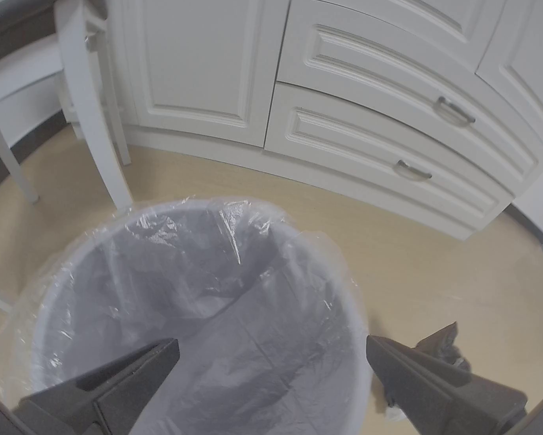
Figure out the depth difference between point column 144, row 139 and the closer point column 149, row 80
15.3 cm

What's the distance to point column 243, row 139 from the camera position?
53.8 cm

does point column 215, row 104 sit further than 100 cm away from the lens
Nope

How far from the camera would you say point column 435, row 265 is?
50.0 cm

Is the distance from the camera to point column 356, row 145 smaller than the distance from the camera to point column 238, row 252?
Nope

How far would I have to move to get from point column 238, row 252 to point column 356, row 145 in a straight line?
45.1 cm

